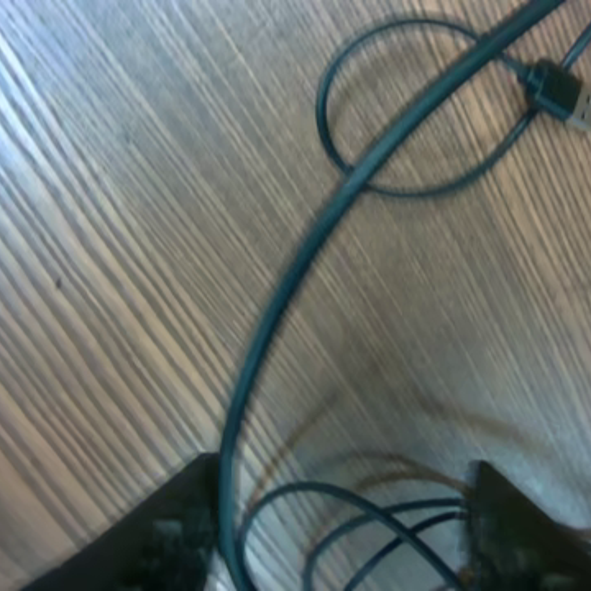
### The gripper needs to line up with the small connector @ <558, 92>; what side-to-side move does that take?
That's 73 millimetres right.

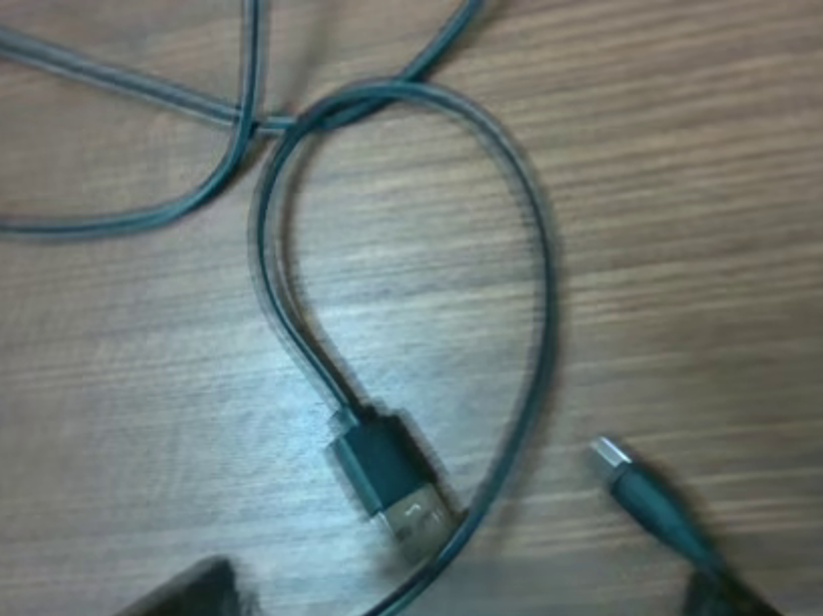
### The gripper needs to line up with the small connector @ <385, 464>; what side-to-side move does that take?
That's 16 millimetres left.

